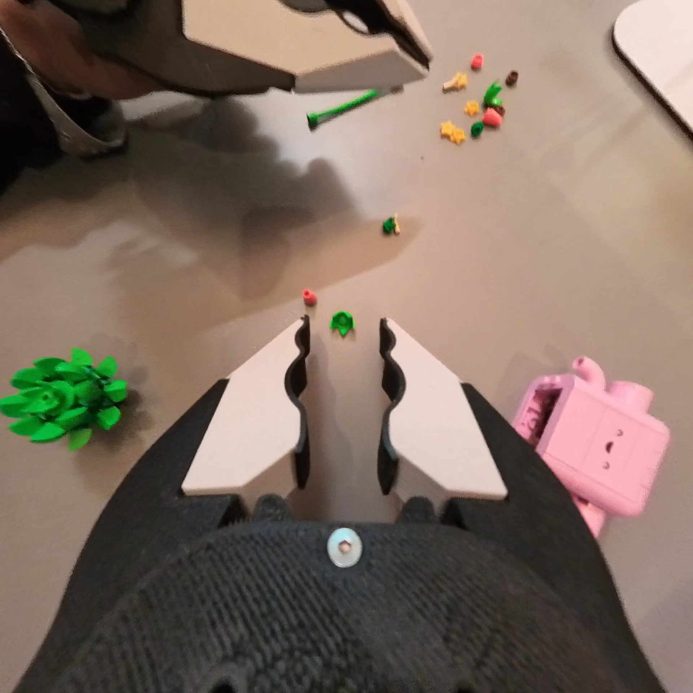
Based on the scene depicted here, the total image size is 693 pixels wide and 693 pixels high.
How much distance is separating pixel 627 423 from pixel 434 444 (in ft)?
0.38

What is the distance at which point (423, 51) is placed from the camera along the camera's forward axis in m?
0.13

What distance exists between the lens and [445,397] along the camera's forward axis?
86 mm

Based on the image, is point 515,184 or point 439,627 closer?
point 439,627

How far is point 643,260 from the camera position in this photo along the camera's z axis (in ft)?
0.58

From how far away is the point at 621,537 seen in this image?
15.0 cm

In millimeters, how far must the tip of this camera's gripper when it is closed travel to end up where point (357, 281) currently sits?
36

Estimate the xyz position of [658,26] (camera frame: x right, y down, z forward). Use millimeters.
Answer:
(217, -223, 202)

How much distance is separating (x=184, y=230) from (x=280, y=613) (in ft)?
0.67

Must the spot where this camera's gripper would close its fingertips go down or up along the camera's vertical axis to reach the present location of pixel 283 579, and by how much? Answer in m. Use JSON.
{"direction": "down", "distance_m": 0.051}

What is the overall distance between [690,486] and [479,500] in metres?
0.18

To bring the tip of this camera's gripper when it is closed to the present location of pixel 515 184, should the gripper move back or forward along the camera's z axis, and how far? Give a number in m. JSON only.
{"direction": "forward", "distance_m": 0.035}

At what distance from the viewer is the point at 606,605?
0.05 m

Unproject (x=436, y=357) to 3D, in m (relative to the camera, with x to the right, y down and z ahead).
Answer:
(0.052, 0.006, 0.169)

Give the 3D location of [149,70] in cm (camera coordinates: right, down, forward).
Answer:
(-7.2, -10.2, 10.7)

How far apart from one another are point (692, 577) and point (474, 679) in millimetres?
205

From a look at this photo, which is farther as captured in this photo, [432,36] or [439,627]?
[432,36]

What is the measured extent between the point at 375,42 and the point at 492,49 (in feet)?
0.50

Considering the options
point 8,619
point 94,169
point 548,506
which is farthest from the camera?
point 94,169

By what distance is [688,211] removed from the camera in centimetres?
18.2

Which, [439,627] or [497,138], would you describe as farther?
[497,138]

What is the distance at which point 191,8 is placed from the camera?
103mm

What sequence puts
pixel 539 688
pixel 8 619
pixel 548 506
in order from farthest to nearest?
pixel 8 619, pixel 548 506, pixel 539 688

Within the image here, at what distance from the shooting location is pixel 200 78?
111mm

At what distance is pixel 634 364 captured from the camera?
0.544 feet

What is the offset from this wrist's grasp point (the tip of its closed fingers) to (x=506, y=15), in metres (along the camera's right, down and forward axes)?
(0.116, -0.226, 0.058)

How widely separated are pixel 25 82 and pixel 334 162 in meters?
0.16
